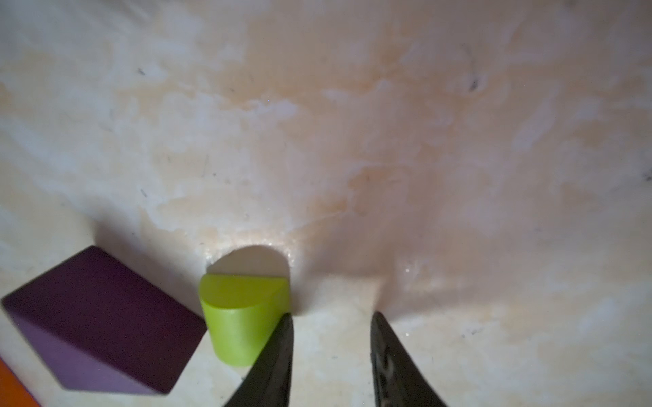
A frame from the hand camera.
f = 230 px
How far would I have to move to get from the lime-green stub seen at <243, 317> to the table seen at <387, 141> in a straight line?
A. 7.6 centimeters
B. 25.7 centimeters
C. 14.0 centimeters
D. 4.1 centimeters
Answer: A.
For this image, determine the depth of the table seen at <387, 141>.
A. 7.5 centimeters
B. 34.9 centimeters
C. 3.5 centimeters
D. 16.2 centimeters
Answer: A.
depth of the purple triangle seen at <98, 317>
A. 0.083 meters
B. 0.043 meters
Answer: A.
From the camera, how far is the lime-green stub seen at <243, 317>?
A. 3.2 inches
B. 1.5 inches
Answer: A.
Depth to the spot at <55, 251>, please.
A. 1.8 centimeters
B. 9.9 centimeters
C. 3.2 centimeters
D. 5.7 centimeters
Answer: B.
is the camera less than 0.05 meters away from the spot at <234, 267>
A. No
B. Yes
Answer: A.
